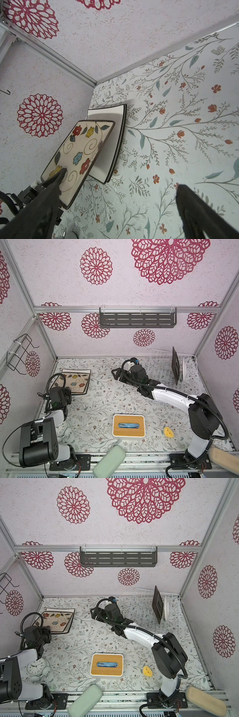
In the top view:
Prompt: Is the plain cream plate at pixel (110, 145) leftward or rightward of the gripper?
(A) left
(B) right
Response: A

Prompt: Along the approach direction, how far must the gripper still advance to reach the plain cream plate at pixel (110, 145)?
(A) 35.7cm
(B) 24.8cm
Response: B

